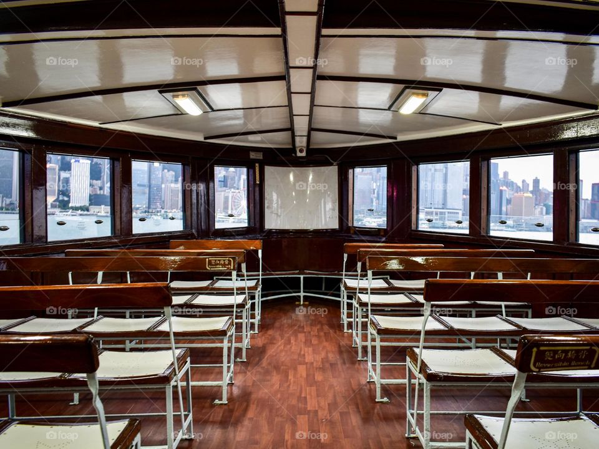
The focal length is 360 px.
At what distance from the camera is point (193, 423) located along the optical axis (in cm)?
231

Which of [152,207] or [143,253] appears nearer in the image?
[143,253]

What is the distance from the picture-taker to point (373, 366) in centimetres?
311

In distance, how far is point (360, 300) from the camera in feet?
10.3

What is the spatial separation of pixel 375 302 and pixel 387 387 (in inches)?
25.6

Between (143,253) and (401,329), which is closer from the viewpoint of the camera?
(401,329)

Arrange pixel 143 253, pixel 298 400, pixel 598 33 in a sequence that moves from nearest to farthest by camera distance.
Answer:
pixel 598 33
pixel 298 400
pixel 143 253

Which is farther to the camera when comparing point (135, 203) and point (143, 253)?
point (135, 203)

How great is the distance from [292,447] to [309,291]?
12.2 feet

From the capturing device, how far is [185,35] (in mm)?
2066

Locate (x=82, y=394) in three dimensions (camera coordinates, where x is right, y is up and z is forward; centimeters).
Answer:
(-157, -123, 263)

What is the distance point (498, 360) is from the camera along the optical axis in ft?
6.20

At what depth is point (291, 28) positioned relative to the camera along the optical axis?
1929 millimetres

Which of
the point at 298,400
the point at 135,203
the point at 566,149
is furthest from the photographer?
the point at 135,203

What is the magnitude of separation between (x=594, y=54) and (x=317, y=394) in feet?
9.49

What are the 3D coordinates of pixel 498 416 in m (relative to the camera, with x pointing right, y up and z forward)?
(1.32, -1.27, 2.41)

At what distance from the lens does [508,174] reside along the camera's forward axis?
433 centimetres

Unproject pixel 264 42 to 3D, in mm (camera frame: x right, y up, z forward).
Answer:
(-211, 1095, 2182)

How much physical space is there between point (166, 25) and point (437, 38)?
1.51 m

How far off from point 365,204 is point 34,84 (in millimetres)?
4304

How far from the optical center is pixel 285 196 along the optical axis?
5812mm

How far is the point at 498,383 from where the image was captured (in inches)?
68.8

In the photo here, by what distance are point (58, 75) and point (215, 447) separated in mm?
2750
